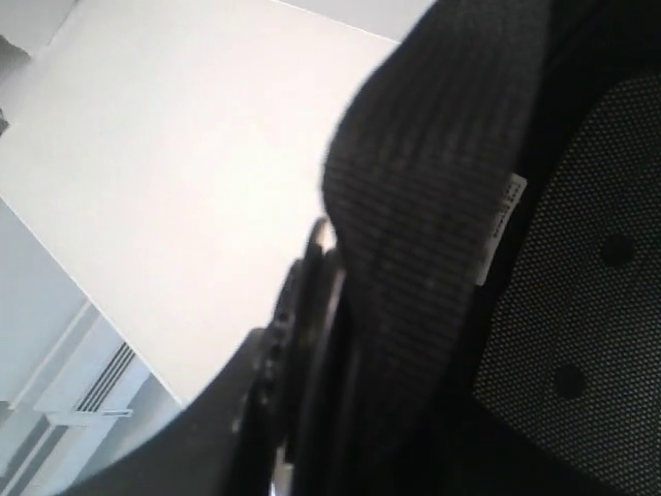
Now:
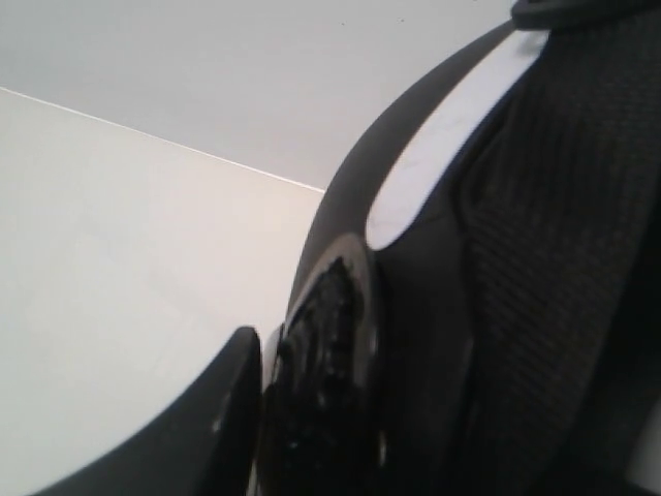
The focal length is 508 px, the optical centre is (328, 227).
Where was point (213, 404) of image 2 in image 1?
on the gripper
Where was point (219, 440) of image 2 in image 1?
on the gripper
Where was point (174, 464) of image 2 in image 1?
on the gripper
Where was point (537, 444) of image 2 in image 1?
on the gripper
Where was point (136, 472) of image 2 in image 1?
on the gripper
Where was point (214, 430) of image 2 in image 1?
on the gripper
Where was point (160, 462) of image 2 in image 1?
on the gripper
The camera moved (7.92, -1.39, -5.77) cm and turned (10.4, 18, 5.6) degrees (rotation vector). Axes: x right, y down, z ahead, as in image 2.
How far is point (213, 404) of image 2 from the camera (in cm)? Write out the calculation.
Match in image 1: it moves with the camera, so can't triangulate
Depth by eye ≈ 8.4 cm
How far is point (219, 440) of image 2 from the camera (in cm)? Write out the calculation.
Match in image 1: it moves with the camera, so can't triangulate
Depth by eye ≈ 7.7 cm
